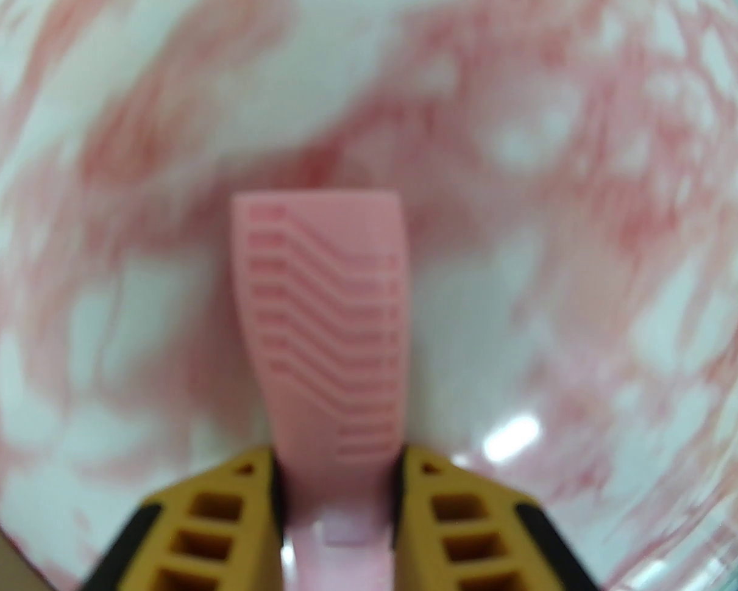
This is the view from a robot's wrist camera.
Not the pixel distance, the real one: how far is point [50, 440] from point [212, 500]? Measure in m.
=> 0.076 m
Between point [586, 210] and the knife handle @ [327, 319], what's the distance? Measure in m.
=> 0.072 m
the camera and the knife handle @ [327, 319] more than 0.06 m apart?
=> yes
